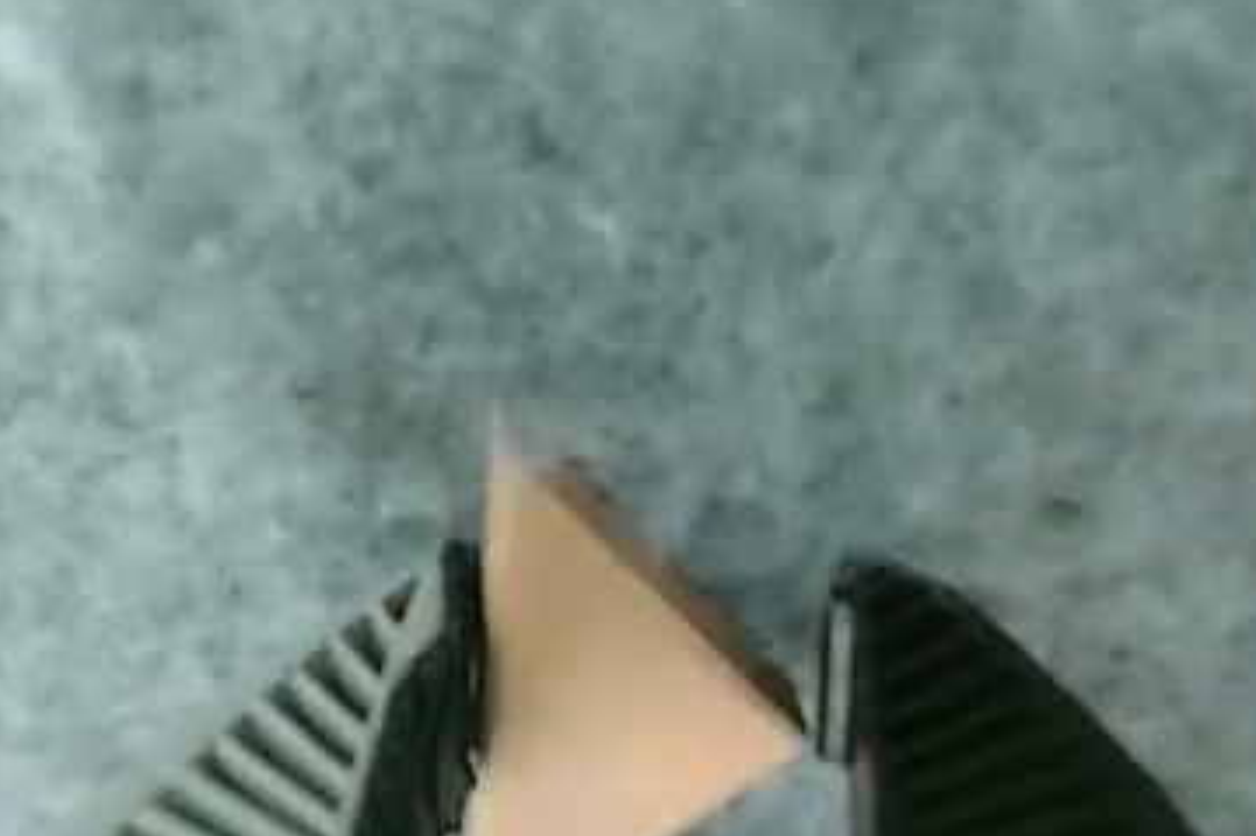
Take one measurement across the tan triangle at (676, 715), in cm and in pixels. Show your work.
Actual size ≈ 2.4 cm
Opposite edges: (484, 703), (798, 723)
Size in the image = √((798 - 484)² + (723 - 703)²) = 315 px
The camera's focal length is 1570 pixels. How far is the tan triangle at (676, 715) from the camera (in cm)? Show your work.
Depth = focal length × actual size / size in the image = 1570 × 2.4 / 315 = 12.0 cm
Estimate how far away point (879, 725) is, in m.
0.103
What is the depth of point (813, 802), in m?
0.130
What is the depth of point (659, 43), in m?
0.101
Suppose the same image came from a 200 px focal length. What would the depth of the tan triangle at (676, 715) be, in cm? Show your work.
Depth = focal length × actual size / size in the image = 200 × 2.4 / 315 = 1.5 cm
